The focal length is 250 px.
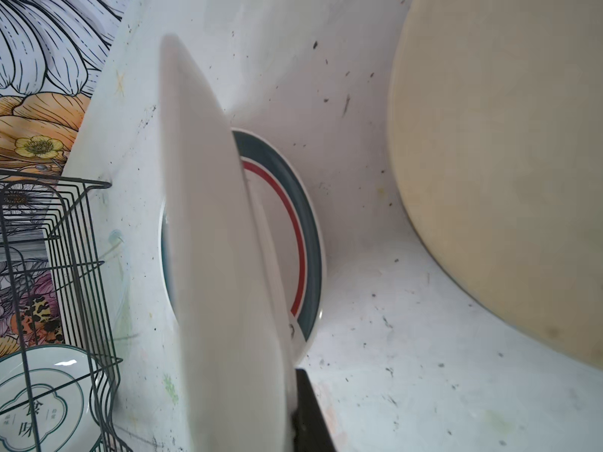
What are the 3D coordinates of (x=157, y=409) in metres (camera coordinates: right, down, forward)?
(-0.183, 0.218, 0.295)

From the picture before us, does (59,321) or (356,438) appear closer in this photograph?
(356,438)

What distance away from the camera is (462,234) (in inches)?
3.68

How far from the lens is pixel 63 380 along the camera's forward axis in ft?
1.108

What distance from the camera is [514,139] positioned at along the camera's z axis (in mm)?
93

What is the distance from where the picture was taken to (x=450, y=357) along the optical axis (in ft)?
0.421

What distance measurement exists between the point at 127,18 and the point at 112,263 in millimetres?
290

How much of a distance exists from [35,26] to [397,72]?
1.308 ft

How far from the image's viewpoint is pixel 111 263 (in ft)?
1.133

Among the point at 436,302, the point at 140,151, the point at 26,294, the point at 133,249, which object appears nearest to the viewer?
the point at 436,302

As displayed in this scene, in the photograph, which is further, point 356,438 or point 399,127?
point 356,438

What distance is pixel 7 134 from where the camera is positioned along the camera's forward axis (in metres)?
0.346

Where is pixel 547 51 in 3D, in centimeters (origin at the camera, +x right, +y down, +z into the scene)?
(7.5, -5.0, 8.8)

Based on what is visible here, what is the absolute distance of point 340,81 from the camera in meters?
0.152

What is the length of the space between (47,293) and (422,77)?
871 mm

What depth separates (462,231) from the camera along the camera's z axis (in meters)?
0.094

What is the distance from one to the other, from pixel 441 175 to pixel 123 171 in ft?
1.153
